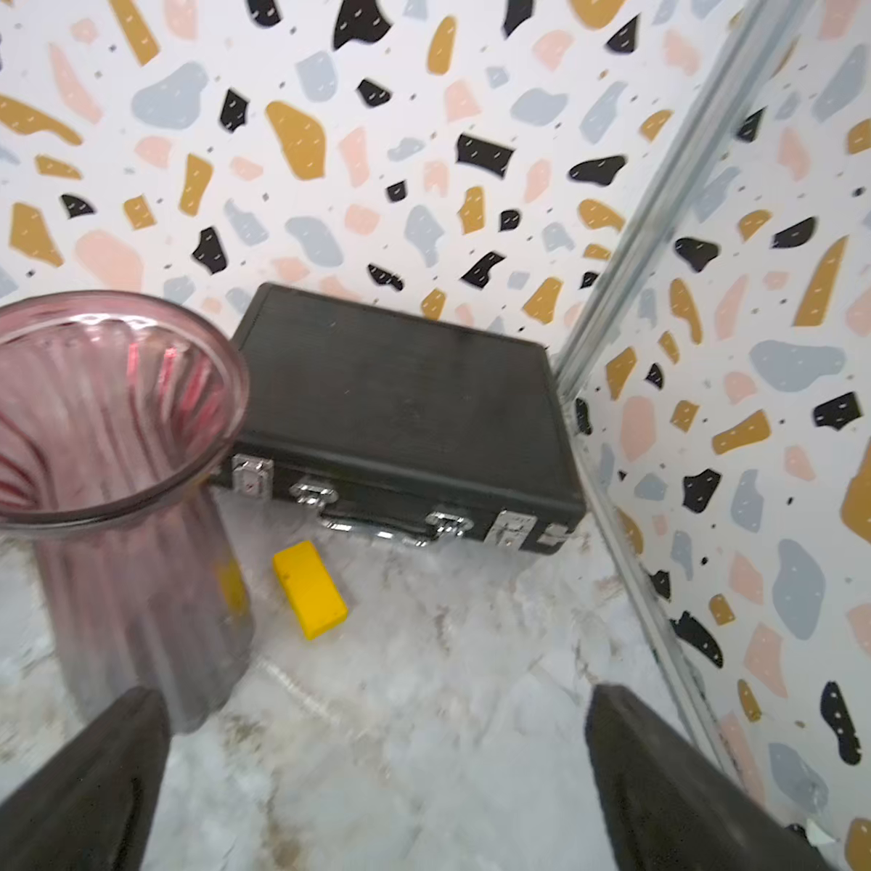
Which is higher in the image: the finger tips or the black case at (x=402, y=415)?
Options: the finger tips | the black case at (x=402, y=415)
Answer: the black case at (x=402, y=415)
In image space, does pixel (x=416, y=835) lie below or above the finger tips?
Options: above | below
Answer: below
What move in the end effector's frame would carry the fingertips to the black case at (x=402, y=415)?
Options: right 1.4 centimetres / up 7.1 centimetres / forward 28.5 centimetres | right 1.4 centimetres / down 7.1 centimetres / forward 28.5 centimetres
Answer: right 1.4 centimetres / down 7.1 centimetres / forward 28.5 centimetres
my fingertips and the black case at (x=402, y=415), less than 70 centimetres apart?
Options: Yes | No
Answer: Yes
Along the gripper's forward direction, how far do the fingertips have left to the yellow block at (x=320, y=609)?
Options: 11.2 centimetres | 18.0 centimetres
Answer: 18.0 centimetres
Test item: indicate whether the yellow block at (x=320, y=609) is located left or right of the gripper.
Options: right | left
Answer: left
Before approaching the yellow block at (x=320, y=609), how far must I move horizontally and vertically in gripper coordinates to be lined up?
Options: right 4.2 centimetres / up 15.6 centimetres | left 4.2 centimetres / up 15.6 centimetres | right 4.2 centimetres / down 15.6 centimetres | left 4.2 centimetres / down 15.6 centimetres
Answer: left 4.2 centimetres / down 15.6 centimetres
